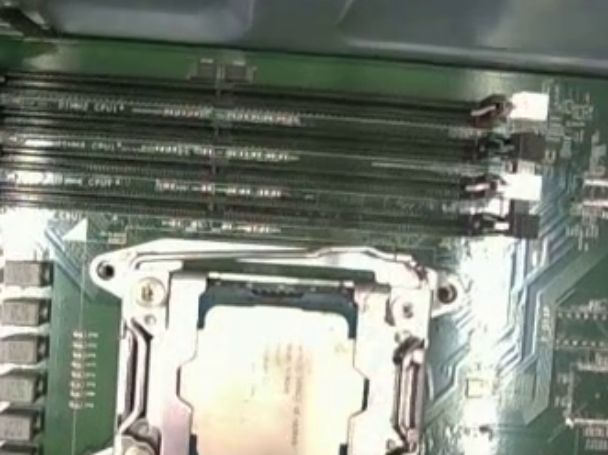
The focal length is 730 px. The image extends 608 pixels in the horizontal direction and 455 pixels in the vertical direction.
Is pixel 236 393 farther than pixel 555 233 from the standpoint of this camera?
No

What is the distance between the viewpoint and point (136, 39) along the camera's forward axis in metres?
0.202

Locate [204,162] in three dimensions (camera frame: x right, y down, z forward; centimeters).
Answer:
(-2.7, -1.8, 19.8)

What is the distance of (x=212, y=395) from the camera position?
193mm

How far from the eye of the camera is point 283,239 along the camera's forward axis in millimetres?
204

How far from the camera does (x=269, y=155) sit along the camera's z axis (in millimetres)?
203

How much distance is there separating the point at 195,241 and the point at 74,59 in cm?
6.1

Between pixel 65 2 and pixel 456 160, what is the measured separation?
113mm

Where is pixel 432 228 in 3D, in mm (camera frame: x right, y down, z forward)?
(35, 1, 208)

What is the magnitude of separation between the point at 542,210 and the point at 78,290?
133 millimetres

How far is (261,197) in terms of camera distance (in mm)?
203

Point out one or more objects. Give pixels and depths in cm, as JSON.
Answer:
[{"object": "cpu", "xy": [274, 393], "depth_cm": 19.5}, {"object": "motherboard", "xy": [596, 375], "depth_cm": 21.4}]

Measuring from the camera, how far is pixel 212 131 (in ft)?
0.658

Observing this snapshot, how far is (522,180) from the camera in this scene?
0.195 m

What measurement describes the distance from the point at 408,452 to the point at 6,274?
0.121 meters

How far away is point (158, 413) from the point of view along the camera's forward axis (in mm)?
193

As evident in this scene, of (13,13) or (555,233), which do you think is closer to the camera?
(13,13)
